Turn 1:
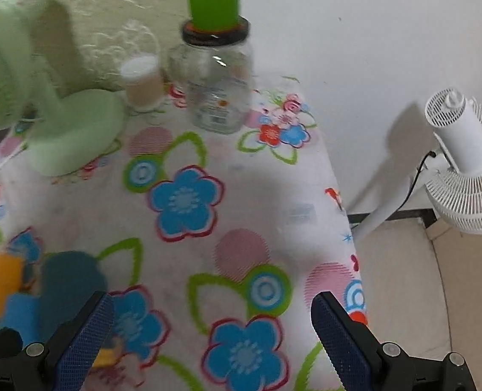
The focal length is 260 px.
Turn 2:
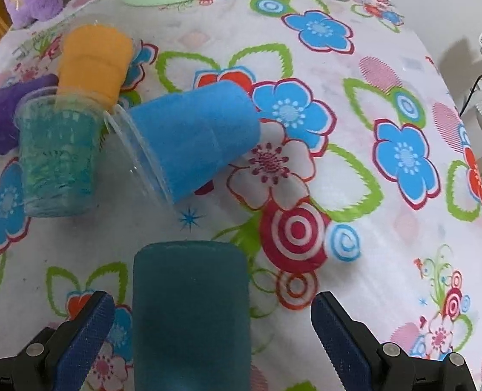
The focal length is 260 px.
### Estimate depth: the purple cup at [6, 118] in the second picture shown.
The depth is 14.6 cm.

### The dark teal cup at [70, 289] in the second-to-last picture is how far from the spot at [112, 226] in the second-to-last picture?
9.6 cm or so.

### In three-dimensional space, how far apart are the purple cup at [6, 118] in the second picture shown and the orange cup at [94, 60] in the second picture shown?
Looks like 9.1 cm.

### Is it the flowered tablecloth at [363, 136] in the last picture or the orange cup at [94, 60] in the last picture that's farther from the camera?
The flowered tablecloth, it's more distant.

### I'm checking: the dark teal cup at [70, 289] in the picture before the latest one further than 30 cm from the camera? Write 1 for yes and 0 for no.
0

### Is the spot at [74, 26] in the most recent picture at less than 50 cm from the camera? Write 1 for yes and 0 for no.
1

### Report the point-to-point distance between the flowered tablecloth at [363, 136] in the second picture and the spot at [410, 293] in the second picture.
My estimate is 13.4 cm.

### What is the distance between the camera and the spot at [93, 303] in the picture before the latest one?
Estimated at 8.8 cm.

